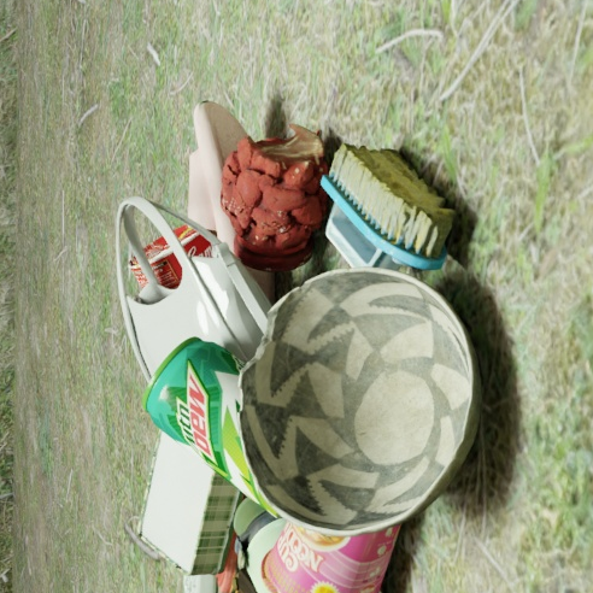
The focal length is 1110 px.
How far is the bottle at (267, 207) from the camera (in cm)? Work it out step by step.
Edges: (290, 124), (290, 270)
True size across the line of sight ≈ 12.3 cm
Apparent size = 270 − 124 = 146 px
Depth = focal length × true size / apparent size = 1110 × 12.3 / 146 = 93.5 cm
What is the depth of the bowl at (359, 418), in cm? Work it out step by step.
Edges: (359, 267), (359, 534)
True size across the line of sight ≈ 17.9 cm
Apparent size = 534 − 267 = 267 px
Depth = focal length × true size / apparent size = 1110 × 17.9 / 267 = 74.4 cm
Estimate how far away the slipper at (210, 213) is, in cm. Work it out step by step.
Edges: (227, 108), (262, 290)
True size across the line of sight ≈ 17.2 cm
Apparent size = √((262 − 227)² + (290 − 108)²) = 185 px
Depth = focal length × true size / apparent size = 1110 × 17.2 / 185 = 103.2 cm
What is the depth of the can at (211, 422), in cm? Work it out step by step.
Edges: (143, 404), (266, 498)
True size across the line of sight ≈ 12.2 cm
Apparent size = √((266 − 143)² + (498 − 404)²) = 155 px
Depth = focal length × true size / apparent size = 1110 × 12.2 / 155 = 87.4 cm
